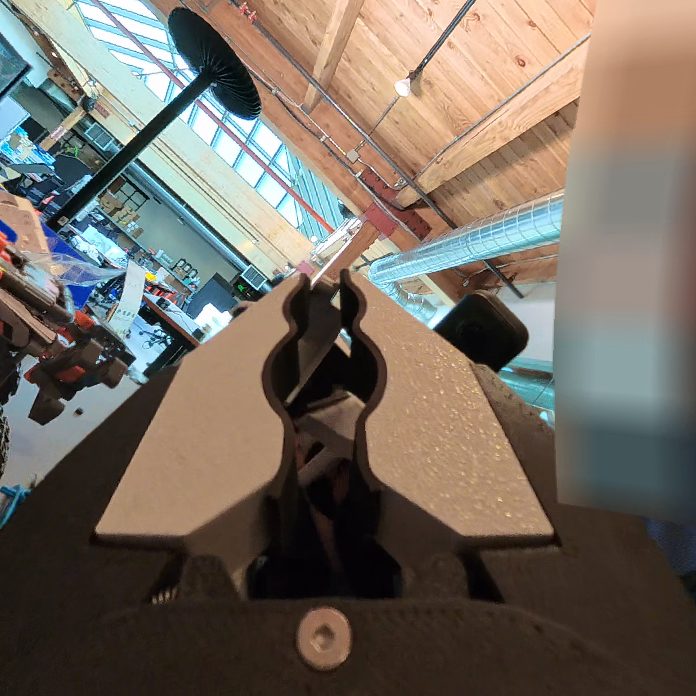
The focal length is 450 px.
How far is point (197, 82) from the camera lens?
58.34 inches

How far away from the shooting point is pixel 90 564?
0.197 feet

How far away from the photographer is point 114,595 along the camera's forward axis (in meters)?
0.057

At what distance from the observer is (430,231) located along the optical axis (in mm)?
4567

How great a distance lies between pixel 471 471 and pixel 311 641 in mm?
35

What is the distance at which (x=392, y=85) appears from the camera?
11.289 feet

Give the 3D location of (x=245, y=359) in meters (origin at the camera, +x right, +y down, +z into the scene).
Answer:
(-0.022, 0.002, 0.095)

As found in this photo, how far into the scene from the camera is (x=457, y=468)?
0.075 metres

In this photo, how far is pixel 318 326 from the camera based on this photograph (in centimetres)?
15.5

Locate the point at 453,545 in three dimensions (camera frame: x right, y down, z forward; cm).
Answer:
(1.4, 2.7, 6.5)

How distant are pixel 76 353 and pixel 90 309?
1.893m

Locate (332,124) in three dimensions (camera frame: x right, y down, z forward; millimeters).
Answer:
(-155, -2177, 4231)

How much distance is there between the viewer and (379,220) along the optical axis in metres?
4.452

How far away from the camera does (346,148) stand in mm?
4289
